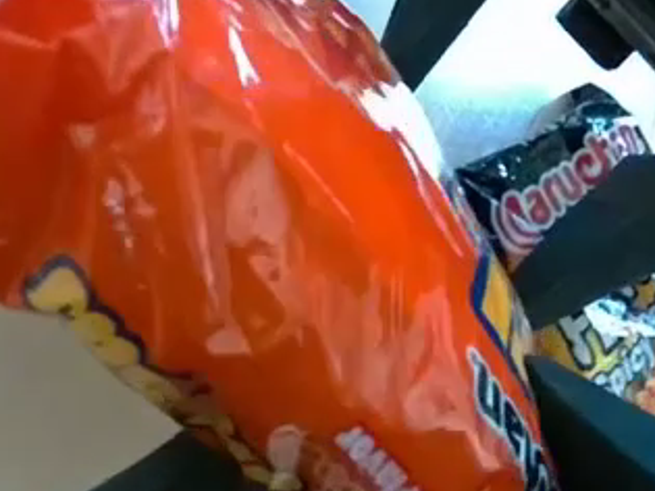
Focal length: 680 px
Q: Tell me how much more distant pixel (479, 28) is than pixel (188, 286). I need it in centimetres. Number only.
A: 17.8
Q: Looking at this photo, what's the depth of pixel (306, 394)? I need it in centimetres. Number only.
A: 6.5
Q: how about pixel (152, 188), is it farther than 4 cm from the camera
(yes/no)
A: yes
Q: i need the depth for pixel (500, 369)
I need it in centimetres. Number only.
A: 7.7
Q: Can you measure pixel (229, 211) to pixel (479, 28)? I need it in centimetres. Number only.
A: 20.2
Q: Pixel (400, 313) — depth? I need it in centimetres. Number only.
A: 6.8
